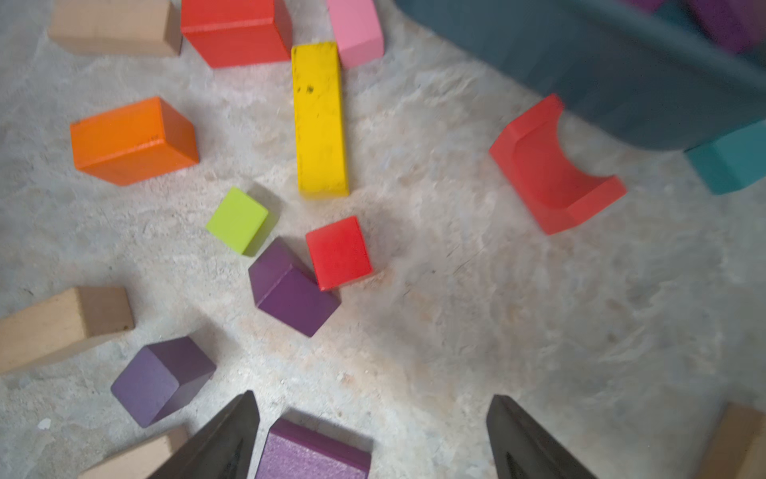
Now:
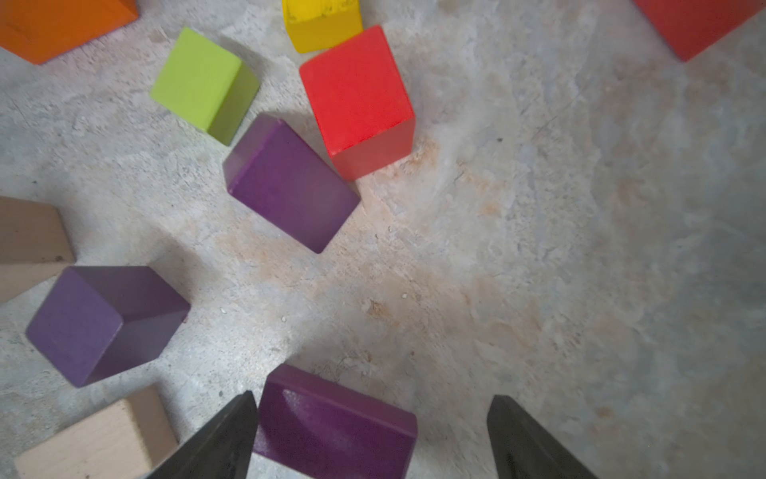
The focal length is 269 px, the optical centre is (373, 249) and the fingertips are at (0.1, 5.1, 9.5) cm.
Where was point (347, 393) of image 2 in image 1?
[323, 440]
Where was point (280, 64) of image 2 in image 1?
[293, 205]
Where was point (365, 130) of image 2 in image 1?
[343, 277]
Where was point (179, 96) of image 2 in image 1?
[224, 231]
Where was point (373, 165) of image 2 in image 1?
[350, 282]
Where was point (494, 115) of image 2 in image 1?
[430, 255]
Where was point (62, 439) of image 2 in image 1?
[117, 463]
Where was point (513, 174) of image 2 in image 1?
[441, 295]
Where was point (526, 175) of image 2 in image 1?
[449, 296]
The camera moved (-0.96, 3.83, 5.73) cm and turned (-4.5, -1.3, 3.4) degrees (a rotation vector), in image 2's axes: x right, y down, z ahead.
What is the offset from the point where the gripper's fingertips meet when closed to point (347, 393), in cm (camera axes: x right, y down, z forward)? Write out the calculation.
Same point in image 1: (323, 440)
Lens distortion: small, but non-square pixels can throw off triangulation
Estimated depth ≈ 10.4 cm
Right of the camera ≈ -1.0 cm
Down from the camera ≈ 5.2 cm
From the fingertips = (right, down, depth) − fingertips = (-1.0, 5.2, 10.4) − (0.1, 5.1, 9.5) = (-1.1, 0.1, 0.9) cm
Between the fingers? maybe
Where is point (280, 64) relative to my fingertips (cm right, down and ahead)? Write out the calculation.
Same point in image 1: (293, 205)
Lens distortion: small
With the camera's turn undone = (293, 205) rotated by (4.5, 1.3, -3.4) degrees = (295, 188)
Shift in y = 188 − 64 = 124 px
Pixels from centre = 188 − 249 = -61 px
Depth = (focal length × move down − pixels from centre × move ahead) / shift = (269 × 3.83 − (-61) × 5.73) / 124 = (1030.27 − (-349.53)) / 124 = 1379.8 / 124 = 11.1 cm
Right of the camera ≈ -3.9 cm
Down from the camera ≈ -7.2 cm
From the fingertips = (right, down, depth) − fingertips = (-3.9, -7.2, 11.1) − (0.1, 5.1, 9.5) = (-4.0, -12.3, 1.6) cm
Between the fingers? no
